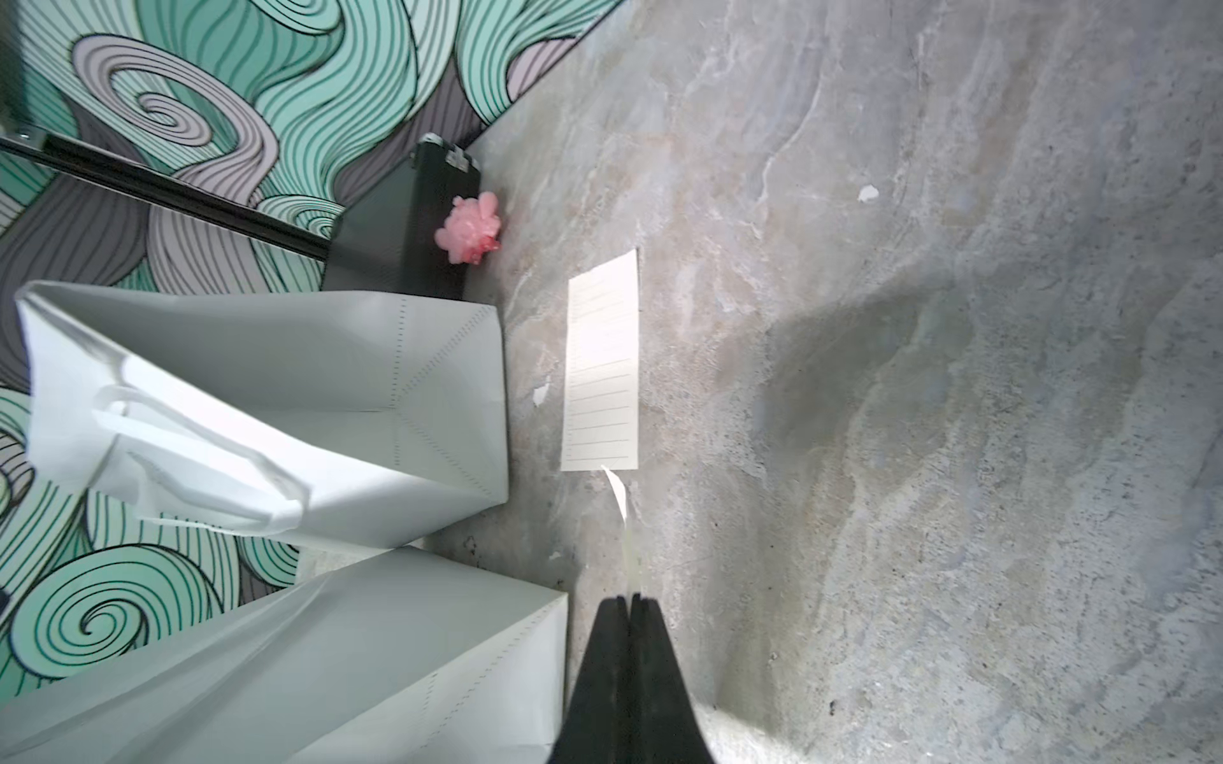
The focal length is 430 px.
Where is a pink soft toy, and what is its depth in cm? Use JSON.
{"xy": [469, 229], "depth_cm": 39.4}
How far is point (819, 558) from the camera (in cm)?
18.9
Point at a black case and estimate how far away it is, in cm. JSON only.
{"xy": [384, 256], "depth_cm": 44.6}
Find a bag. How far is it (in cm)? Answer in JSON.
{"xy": [401, 659], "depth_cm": 21.7}
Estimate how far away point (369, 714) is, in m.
0.186
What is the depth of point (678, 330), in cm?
26.1
